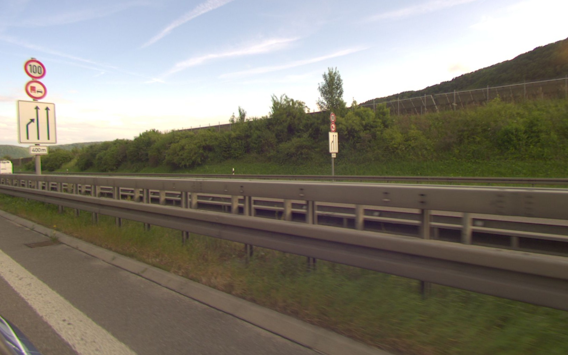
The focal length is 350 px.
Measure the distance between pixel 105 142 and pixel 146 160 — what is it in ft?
72.7

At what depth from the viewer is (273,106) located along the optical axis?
42438mm

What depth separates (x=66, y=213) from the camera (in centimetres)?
1017

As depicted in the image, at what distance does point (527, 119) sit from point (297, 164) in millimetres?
18860

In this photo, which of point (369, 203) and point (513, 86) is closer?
point (369, 203)

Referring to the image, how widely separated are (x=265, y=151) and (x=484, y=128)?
2056cm

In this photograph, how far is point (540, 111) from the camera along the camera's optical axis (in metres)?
21.9

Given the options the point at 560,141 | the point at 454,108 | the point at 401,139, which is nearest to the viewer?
the point at 560,141

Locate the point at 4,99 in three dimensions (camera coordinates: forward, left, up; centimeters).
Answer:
(1298, 1035, 280)

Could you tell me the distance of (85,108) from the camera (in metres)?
14.4

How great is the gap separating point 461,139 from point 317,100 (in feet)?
54.6

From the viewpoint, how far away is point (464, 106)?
31722 mm

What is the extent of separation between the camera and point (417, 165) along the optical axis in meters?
25.7

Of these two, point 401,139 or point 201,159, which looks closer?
point 401,139

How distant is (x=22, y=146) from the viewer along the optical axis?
13625 millimetres

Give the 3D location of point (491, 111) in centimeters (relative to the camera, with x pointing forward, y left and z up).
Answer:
(2502, -1525, 474)

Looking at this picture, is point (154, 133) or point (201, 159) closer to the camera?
point (201, 159)

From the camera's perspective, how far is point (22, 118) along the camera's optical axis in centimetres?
1320

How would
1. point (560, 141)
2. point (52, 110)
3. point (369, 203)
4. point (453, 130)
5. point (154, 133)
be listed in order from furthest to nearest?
point (154, 133)
point (453, 130)
point (560, 141)
point (52, 110)
point (369, 203)

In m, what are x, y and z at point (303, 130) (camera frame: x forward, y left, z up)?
(36.10, -2.07, 4.78)

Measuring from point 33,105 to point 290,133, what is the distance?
28.5 meters

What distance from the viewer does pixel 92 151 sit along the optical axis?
73132mm

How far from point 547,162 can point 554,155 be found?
62 centimetres
